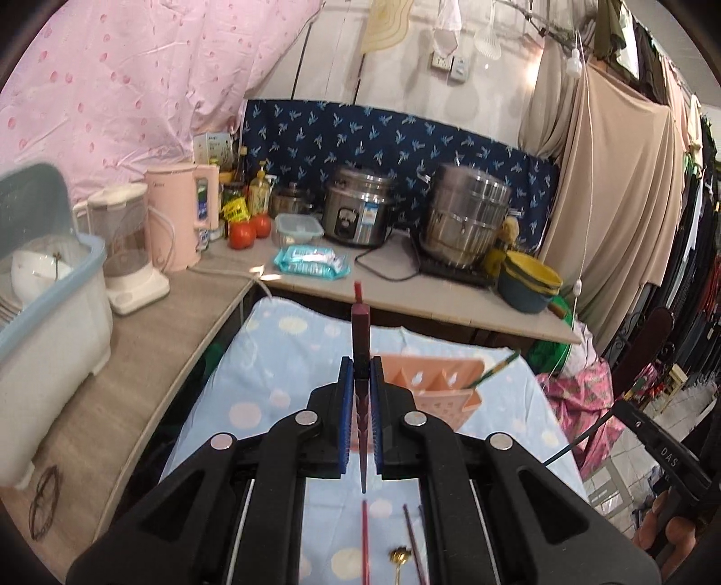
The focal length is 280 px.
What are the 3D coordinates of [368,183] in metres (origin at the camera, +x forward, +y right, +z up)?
(0.858, 0.024, 0.355)

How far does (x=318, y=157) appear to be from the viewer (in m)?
1.079

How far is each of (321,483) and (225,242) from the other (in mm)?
753

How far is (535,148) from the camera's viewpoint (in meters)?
0.991

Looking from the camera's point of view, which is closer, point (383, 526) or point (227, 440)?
point (227, 440)

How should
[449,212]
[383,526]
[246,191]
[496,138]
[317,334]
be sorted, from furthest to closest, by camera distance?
[496,138]
[246,191]
[449,212]
[317,334]
[383,526]

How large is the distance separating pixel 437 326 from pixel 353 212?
17.70 inches

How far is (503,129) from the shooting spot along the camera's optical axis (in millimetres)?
1040

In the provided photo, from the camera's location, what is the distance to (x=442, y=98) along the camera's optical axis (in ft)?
3.263

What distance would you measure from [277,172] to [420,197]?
653 millimetres

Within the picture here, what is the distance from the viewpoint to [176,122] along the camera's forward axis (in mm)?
588

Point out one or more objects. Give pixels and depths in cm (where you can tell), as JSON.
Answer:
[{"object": "pink kettle", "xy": [176, 216], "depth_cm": 49.8}, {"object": "gold spoon", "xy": [399, 556]}, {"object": "green chopstick", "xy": [496, 369], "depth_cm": 29.7}, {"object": "dish rack", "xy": [41, 315]}, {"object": "blender", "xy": [126, 252], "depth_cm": 38.3}, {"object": "dark red chopstick", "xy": [362, 333]}]

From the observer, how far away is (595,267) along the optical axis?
3.356ft

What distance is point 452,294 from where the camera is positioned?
826mm

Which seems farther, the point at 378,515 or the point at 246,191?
the point at 246,191

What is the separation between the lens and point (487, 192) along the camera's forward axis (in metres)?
0.747

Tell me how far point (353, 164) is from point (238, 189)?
0.486 metres

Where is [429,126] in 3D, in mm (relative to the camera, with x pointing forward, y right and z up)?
(968, 279, 679)
